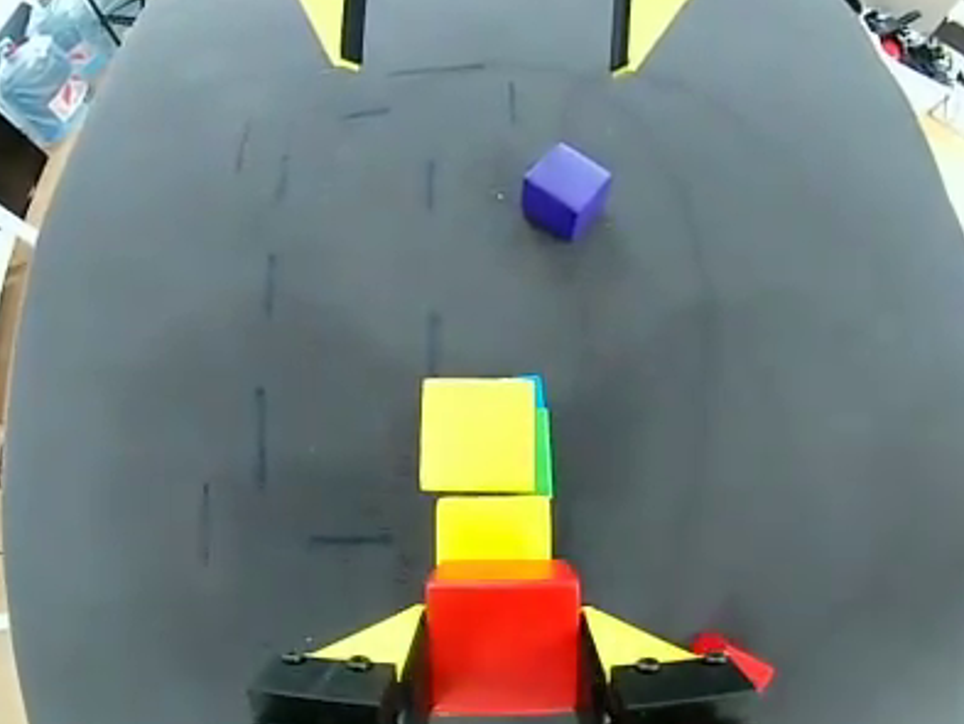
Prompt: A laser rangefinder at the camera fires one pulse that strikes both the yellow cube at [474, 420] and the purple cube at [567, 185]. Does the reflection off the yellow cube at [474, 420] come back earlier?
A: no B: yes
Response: B

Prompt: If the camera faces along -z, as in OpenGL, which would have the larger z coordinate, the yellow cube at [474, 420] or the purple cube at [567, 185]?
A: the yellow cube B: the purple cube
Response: A

